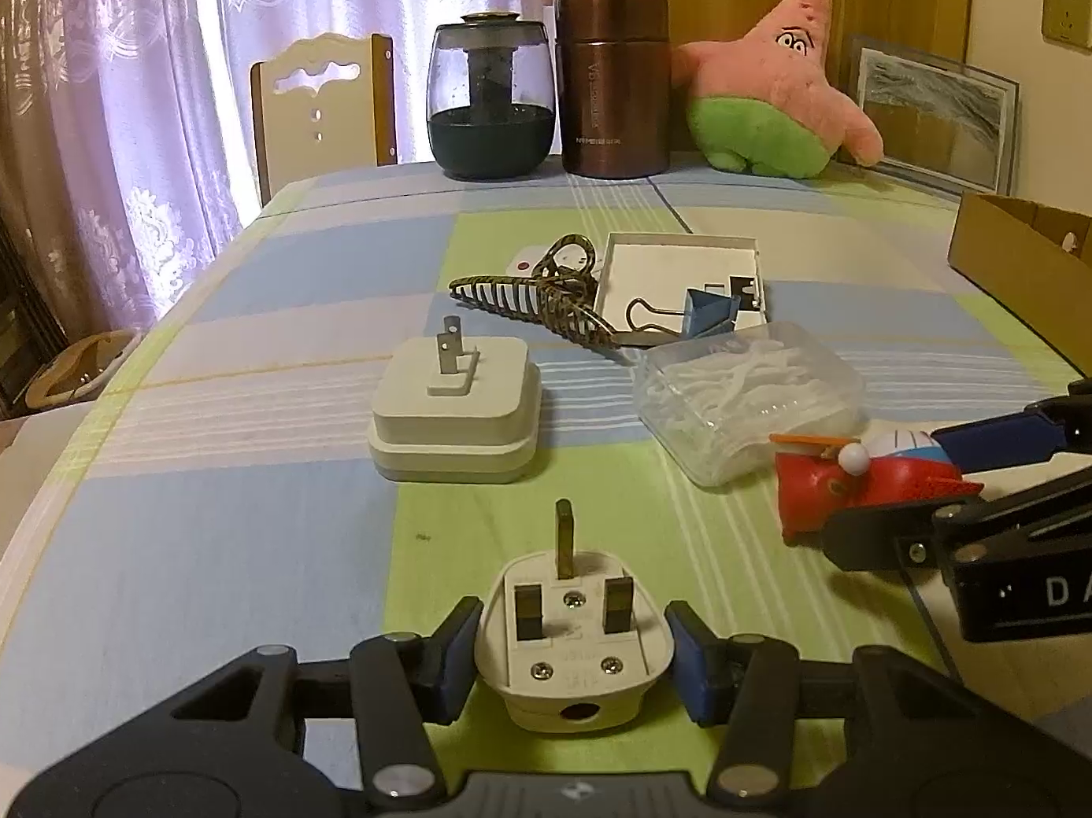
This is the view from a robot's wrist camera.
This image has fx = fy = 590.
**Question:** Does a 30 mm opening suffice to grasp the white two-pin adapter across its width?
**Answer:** No

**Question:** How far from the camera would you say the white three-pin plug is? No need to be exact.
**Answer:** Roughly 135 mm from the viewpoint.

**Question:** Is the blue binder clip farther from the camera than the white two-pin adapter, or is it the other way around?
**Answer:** The blue binder clip is further.

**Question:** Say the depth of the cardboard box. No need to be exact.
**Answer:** It's roughly 264 mm from the lens.

